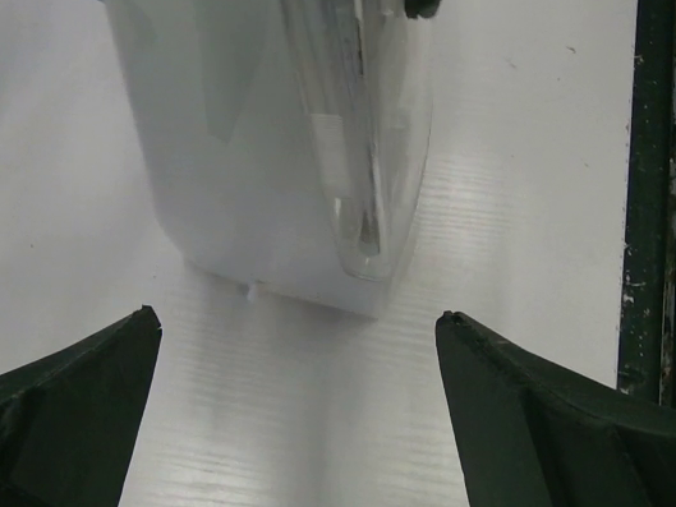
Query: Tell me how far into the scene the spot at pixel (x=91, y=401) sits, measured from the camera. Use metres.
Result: About 0.103 metres.
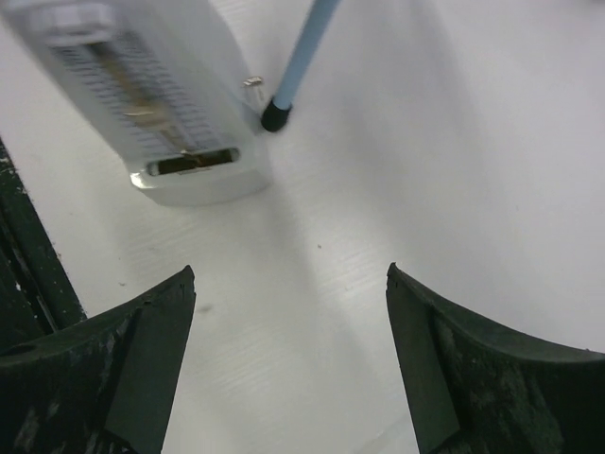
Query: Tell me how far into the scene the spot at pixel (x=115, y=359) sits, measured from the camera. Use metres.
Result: About 0.086 metres.
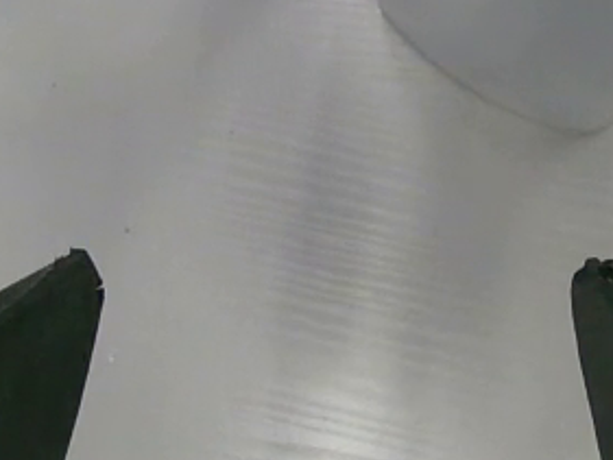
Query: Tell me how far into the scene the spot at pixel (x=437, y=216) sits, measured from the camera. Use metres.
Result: About 0.262 metres.
